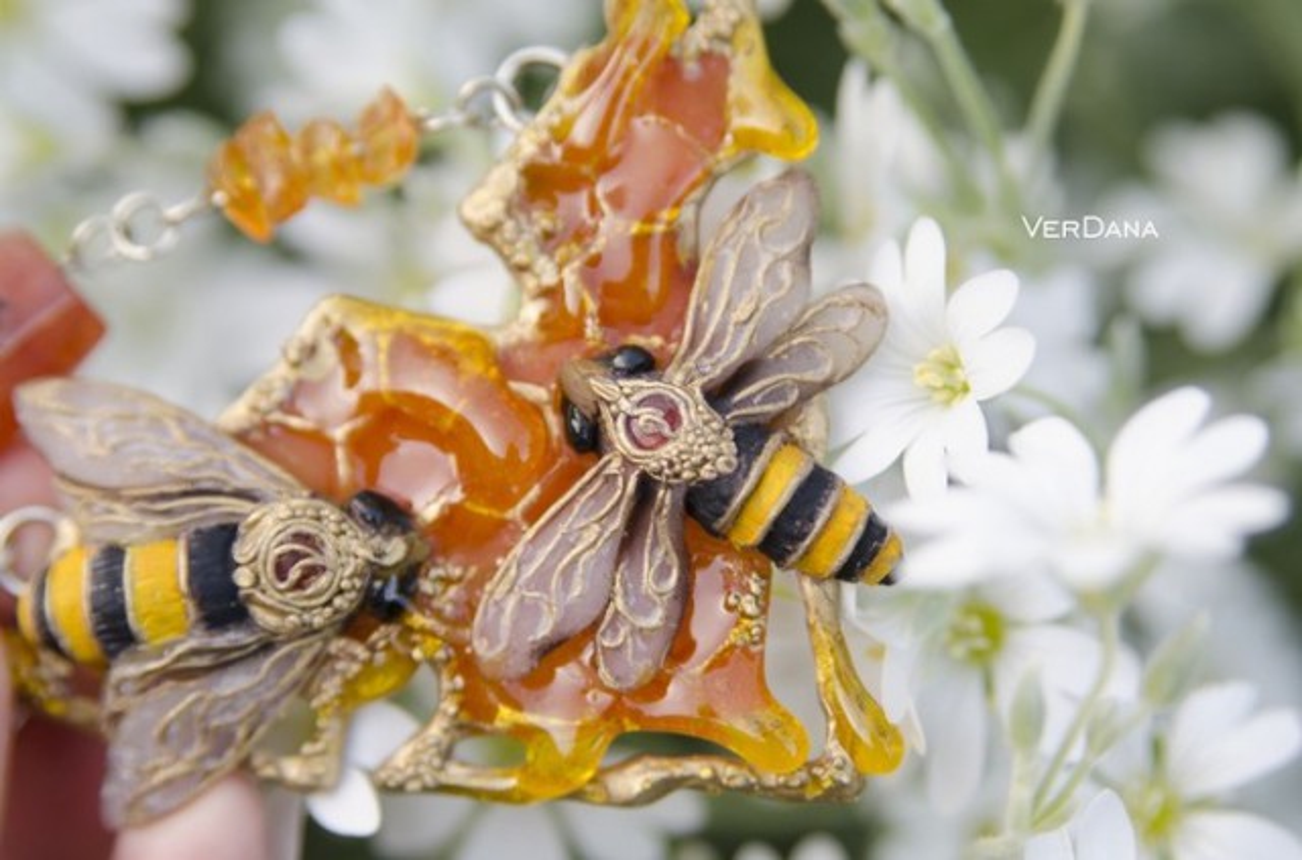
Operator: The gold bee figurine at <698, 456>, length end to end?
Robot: ~1.5 inches
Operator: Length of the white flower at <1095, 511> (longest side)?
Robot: ~0.9 inches
